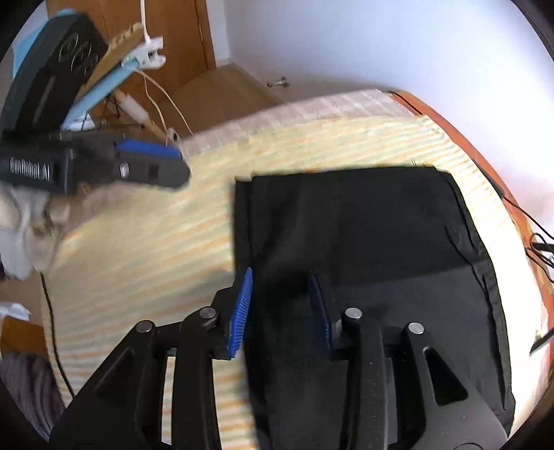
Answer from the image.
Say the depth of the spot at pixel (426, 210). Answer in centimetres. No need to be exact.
15 centimetres
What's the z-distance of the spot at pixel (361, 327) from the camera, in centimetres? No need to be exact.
7 centimetres
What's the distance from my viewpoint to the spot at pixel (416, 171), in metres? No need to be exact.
0.17 metres
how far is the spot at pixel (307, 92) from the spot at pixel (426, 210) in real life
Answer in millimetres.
609 millimetres
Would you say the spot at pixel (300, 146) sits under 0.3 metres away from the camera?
yes
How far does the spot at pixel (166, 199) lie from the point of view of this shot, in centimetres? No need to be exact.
19 centimetres
